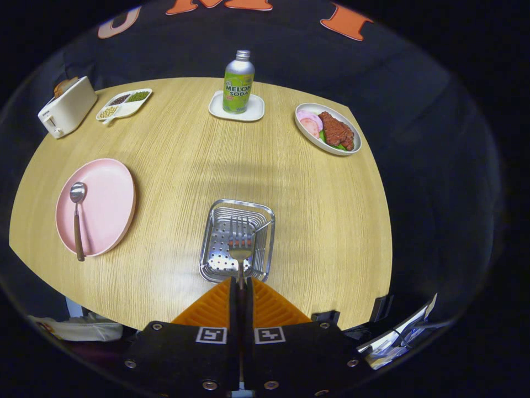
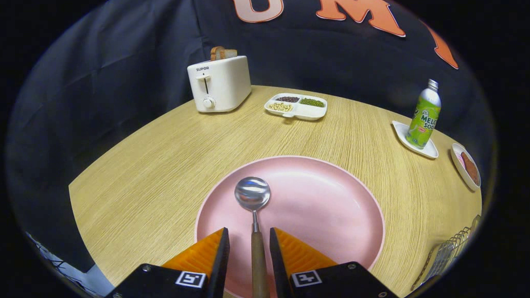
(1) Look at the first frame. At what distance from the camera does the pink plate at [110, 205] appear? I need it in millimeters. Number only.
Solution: 242
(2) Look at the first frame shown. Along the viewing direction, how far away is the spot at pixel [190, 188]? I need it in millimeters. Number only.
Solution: 301
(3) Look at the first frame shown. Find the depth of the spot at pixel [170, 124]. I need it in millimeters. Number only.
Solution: 351
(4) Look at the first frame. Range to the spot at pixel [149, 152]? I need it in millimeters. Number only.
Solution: 310
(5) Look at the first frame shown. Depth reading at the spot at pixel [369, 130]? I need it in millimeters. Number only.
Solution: 694
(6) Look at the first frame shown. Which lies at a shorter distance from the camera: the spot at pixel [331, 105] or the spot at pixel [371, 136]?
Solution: spot at pixel [331, 105]
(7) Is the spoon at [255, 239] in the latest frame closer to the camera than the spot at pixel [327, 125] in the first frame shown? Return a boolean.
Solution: true
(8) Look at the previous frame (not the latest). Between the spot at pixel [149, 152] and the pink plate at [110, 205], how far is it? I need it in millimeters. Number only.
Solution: 150
